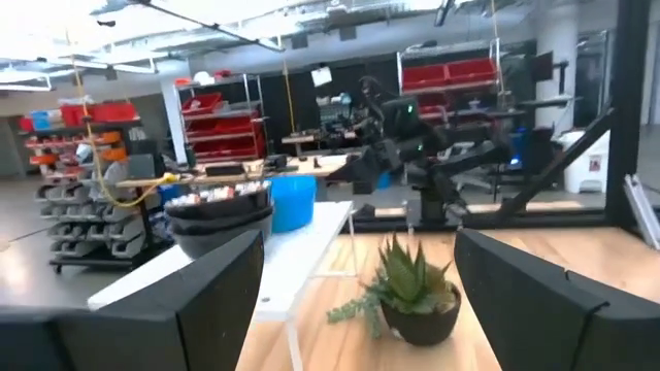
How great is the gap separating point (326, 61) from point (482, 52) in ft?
6.68

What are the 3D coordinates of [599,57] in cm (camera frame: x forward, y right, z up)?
(380.8, 308.0, 152.3)

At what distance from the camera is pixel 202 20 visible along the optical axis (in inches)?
153.61

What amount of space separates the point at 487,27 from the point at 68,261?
17.561 ft

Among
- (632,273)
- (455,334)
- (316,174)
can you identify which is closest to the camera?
(455,334)

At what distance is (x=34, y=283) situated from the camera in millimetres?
2826

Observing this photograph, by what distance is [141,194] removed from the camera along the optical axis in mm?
2712

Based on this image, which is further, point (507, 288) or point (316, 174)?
point (316, 174)

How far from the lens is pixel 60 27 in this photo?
12.371ft

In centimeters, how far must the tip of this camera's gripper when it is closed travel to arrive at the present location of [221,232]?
25.1

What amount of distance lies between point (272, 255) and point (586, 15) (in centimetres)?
497.4

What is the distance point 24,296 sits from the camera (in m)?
2.64

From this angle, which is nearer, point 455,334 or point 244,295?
point 244,295

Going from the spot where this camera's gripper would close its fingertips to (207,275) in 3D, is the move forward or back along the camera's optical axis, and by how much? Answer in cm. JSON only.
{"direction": "back", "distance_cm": 3.8}

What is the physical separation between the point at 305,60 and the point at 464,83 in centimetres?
220.9

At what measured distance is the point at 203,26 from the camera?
434.7cm

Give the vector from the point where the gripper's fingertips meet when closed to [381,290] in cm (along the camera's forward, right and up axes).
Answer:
(30.2, 5.0, -10.6)

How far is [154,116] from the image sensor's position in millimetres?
4892

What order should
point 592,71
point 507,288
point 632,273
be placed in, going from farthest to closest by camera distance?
1. point 592,71
2. point 632,273
3. point 507,288

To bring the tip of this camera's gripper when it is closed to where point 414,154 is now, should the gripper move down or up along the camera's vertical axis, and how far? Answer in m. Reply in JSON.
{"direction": "up", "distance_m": 0.093}

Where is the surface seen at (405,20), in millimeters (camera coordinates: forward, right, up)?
(4402, 969, 2243)

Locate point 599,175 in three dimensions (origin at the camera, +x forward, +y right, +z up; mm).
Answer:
(3341, 2702, 135)

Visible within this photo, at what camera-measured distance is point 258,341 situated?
465mm

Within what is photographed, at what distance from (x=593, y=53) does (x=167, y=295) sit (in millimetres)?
5097

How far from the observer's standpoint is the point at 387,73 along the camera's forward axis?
451.6 centimetres

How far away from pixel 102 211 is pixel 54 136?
29.14 inches

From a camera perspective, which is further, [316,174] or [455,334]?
[316,174]
